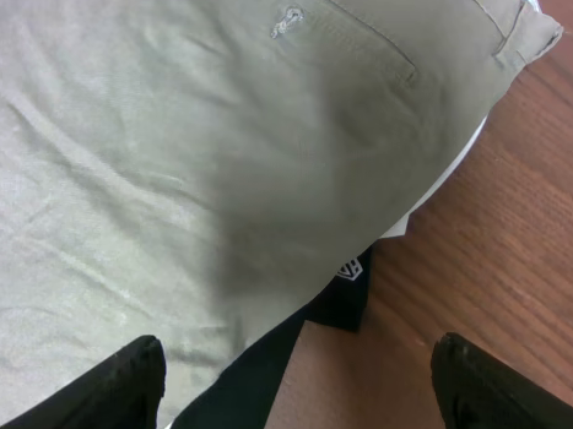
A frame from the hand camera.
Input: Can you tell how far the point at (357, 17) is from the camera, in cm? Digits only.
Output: 21.3
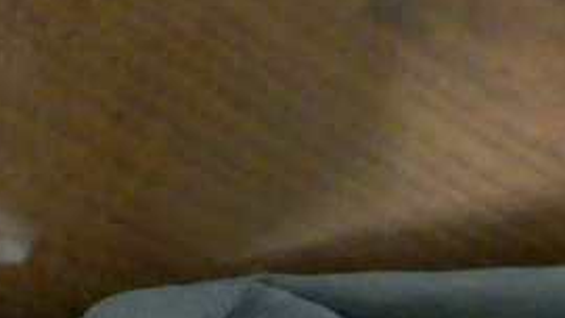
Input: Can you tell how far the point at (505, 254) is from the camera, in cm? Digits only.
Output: 11.9
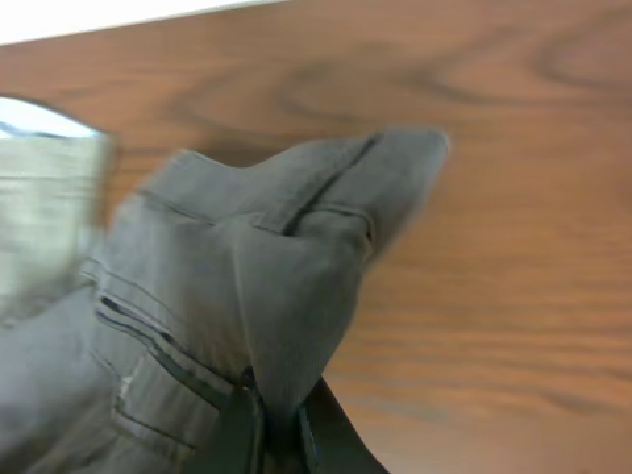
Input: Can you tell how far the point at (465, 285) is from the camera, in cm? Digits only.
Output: 29.8
